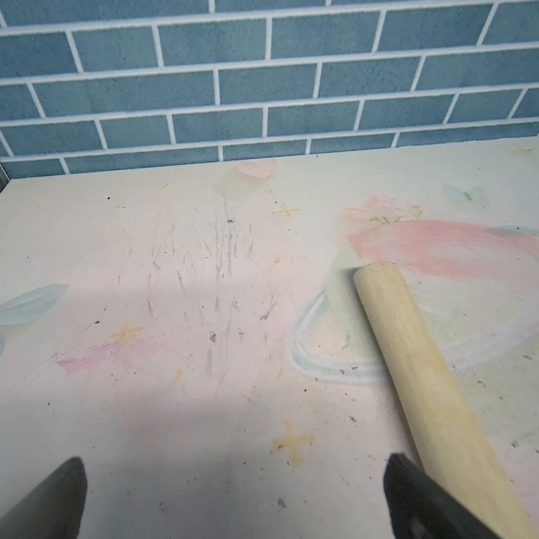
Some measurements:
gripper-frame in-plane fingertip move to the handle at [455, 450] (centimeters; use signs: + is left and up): -11, -5
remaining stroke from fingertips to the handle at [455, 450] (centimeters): 4
